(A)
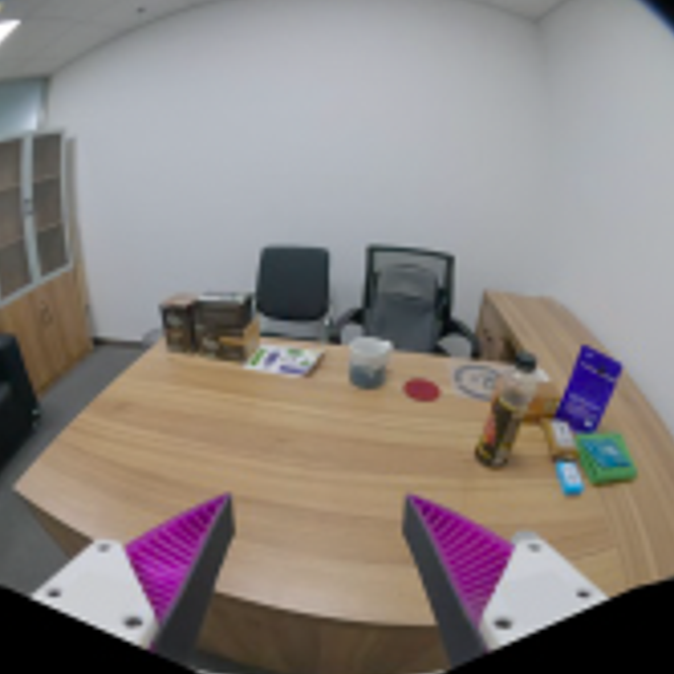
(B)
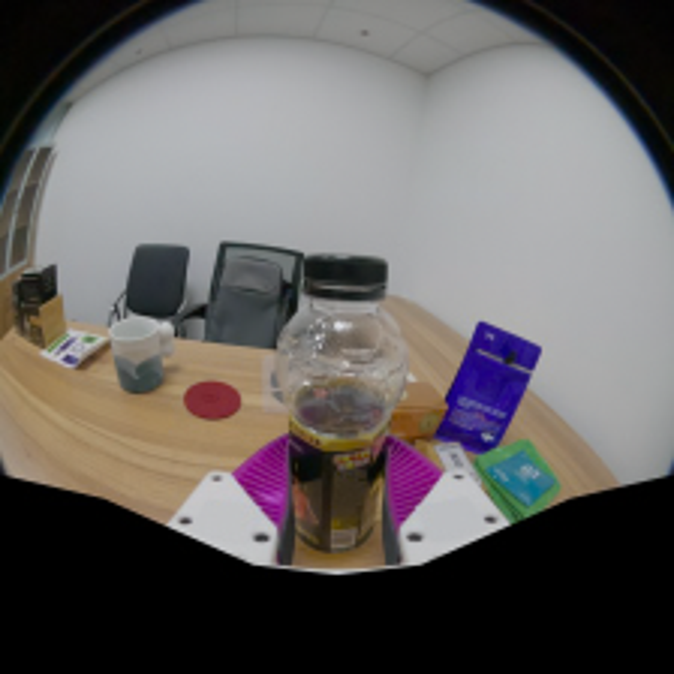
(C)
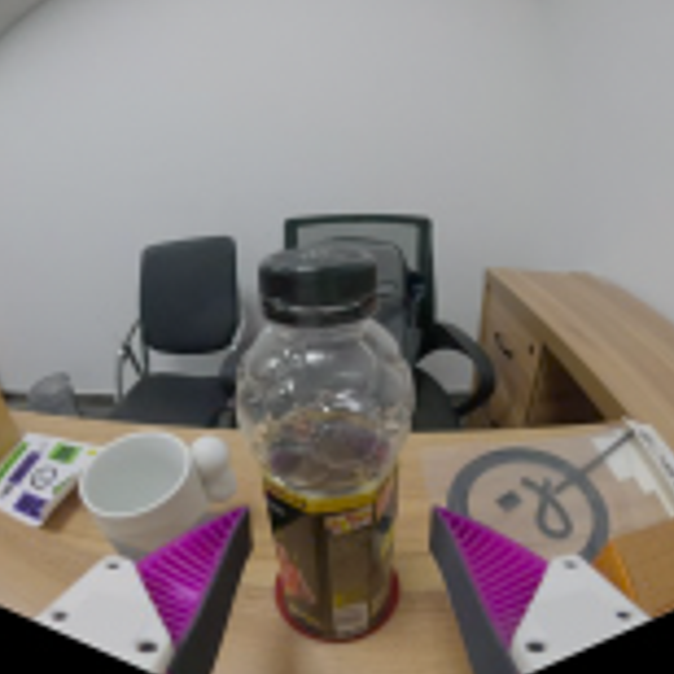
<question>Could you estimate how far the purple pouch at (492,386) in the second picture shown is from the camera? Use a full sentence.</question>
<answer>The distance from the camera to the purple pouch at (492,386) in the second picture shown is 0.35 m.</answer>
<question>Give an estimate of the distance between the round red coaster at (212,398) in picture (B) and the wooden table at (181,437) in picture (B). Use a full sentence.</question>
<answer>The segment joining the round red coaster at (212,398) in picture (B) and the wooden table at (181,437) in picture (B) has a length of 0.09 m.</answer>
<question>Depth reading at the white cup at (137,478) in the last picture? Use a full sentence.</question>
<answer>The white cup at (137,478) in the last picture is at a depth of 0.26 m.</answer>
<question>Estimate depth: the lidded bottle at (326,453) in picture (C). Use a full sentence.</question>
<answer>The range from the camera to the lidded bottle at (326,453) in picture (C) is 0.13 m.</answer>
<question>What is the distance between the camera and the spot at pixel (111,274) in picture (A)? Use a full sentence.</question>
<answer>From where the picture was taken, the spot at pixel (111,274) in picture (A) is about 2.26 m away.</answer>
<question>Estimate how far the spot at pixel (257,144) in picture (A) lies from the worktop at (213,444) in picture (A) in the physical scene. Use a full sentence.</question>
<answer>Measured point to point, the worktop at (213,444) in picture (A) and the spot at pixel (257,144) in picture (A) are 1.77 m apart.</answer>
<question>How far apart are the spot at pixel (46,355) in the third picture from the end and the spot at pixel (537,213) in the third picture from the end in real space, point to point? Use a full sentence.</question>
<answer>The spot at pixel (46,355) in the third picture from the end and the spot at pixel (537,213) in the third picture from the end are 3.38 m apart.</answer>
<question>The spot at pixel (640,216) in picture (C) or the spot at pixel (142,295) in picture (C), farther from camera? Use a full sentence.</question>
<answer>From the camera's viewpoint, the farther of the spot at pixel (640,216) in picture (C) and the spot at pixel (142,295) in picture (C) is the spot at pixel (142,295) in picture (C).</answer>
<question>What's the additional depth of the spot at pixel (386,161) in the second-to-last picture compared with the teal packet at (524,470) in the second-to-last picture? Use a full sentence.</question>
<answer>From the viewpoint, the spot at pixel (386,161) in the second-to-last picture is farther than the teal packet at (524,470) in the second-to-last picture by approximately 1.13 m.</answer>
